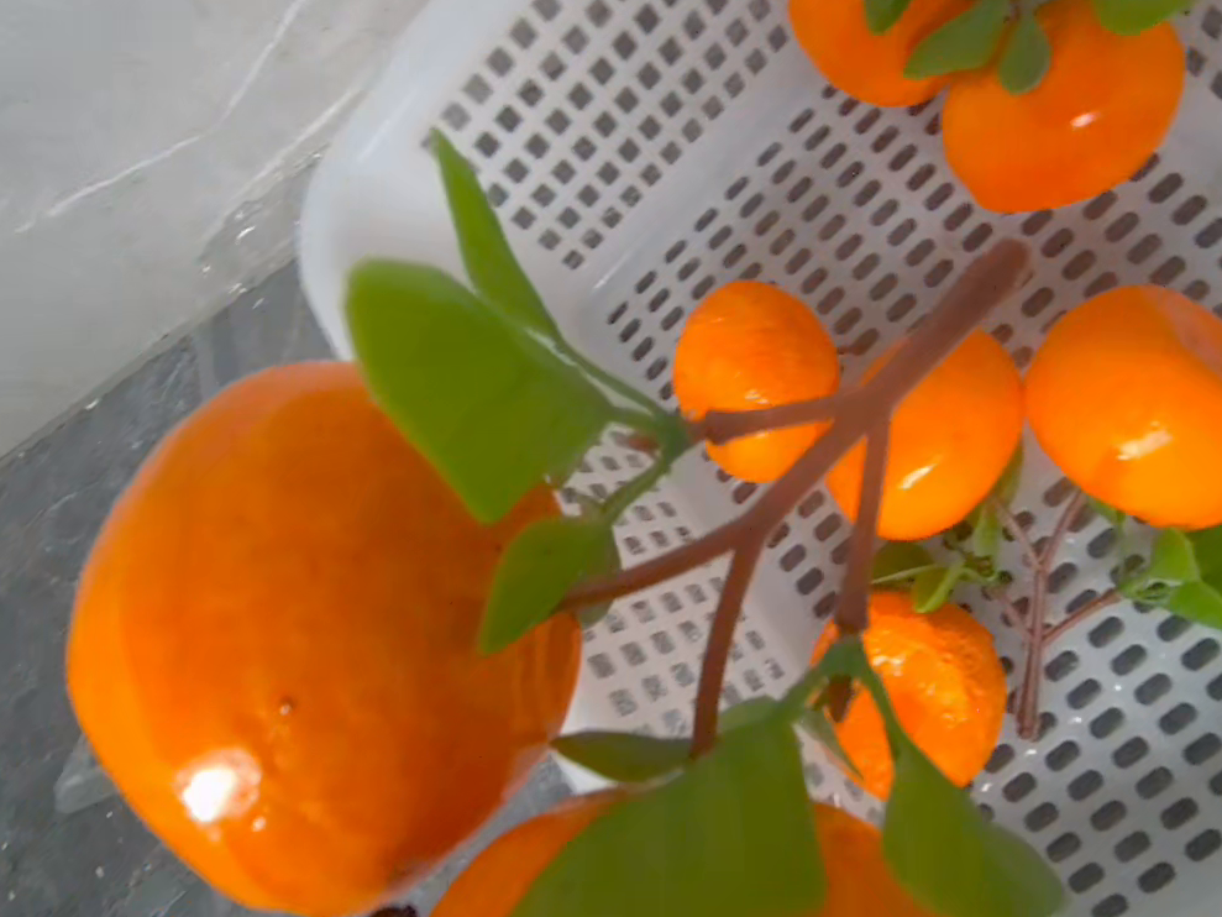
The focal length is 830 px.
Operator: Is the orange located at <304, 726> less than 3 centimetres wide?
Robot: No.
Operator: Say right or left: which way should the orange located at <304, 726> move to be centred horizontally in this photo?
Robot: Right.
